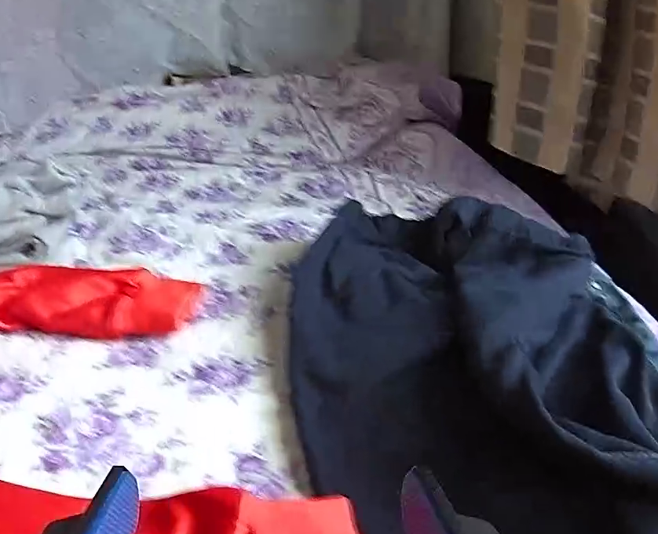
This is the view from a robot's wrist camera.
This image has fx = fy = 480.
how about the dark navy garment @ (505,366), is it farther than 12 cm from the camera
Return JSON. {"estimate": true}
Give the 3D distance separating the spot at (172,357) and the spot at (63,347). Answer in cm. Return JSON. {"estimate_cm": 9.1}
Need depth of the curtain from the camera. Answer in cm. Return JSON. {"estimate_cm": 47.4}
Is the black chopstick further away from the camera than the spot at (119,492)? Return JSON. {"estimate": null}
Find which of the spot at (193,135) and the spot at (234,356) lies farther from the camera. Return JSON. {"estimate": "spot at (193,135)"}
